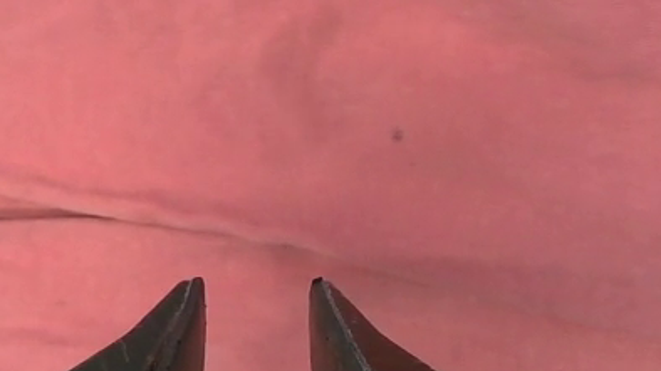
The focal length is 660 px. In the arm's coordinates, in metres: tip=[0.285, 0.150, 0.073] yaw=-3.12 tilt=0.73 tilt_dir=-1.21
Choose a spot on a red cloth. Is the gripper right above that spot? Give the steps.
Red cloth: pixel (458, 74)
Spot straight below the gripper: (316, 236)
Error right in the picture ≈ 0.040 m
Error up in the picture ≈ 0.050 m
Picture right, in the arm's axes = (cos(yaw), sin(yaw)) = (cos(-3.12), sin(-3.12)) = (-1.000, -0.022)
Picture up, in the arm's axes = (-sin(yaw), cos(yaw)) = (0.022, -1.000)
Move = error right × picture right + error up × picture up = 0.040 × (-1.000, -0.022) + 0.050 × (0.022, -1.000) = (-0.039, -0.051) m
New position = tip + move = (0.285, 0.150) + (-0.039, -0.051) = (0.246, 0.099) m
Length of the move = √((-0.039)² + (-0.051)²) = 0.064 m
Lined up (within 0.02 m)? 0.064 ≥ 0.02, so no
